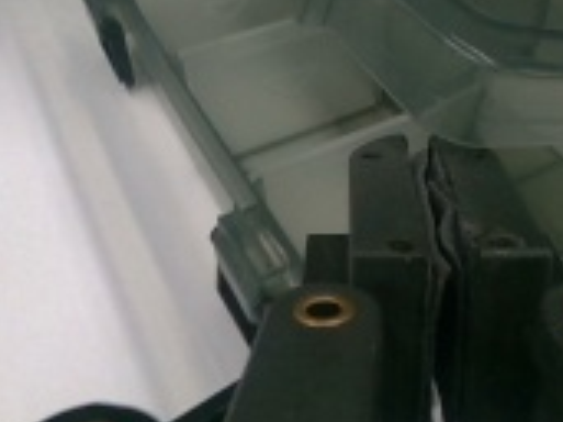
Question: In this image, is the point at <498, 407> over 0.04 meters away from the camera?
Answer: yes

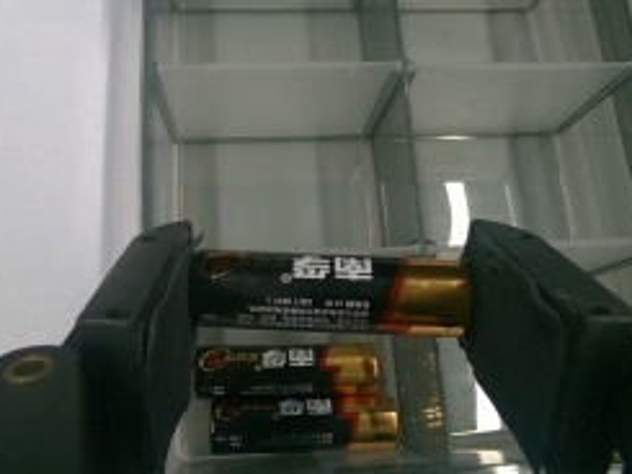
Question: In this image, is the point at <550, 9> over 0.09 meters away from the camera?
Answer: yes

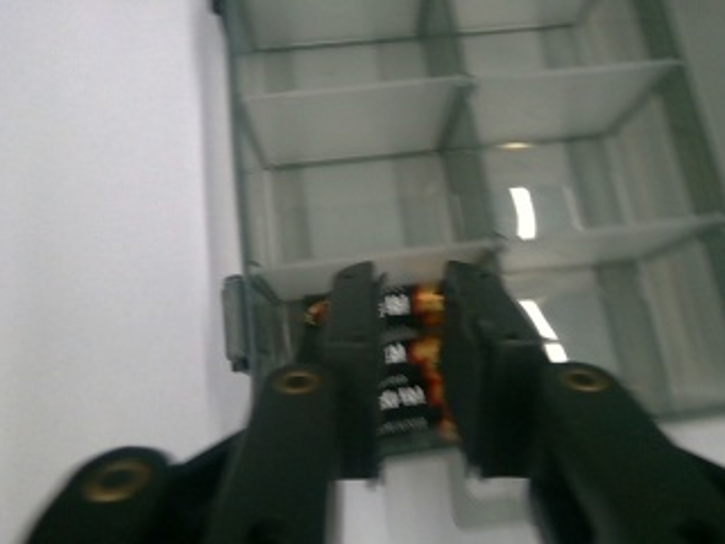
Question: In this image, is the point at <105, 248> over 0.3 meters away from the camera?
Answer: no

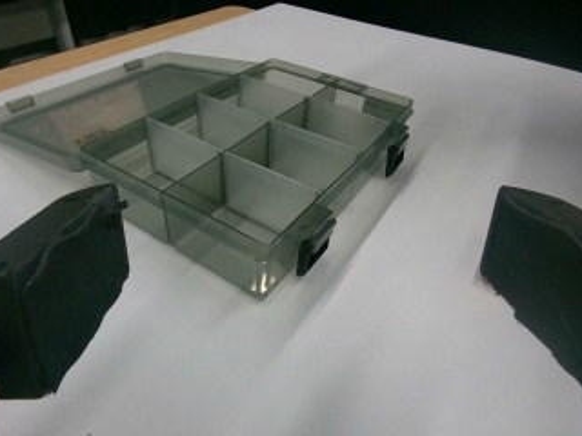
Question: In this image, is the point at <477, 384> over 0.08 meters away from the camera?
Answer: yes

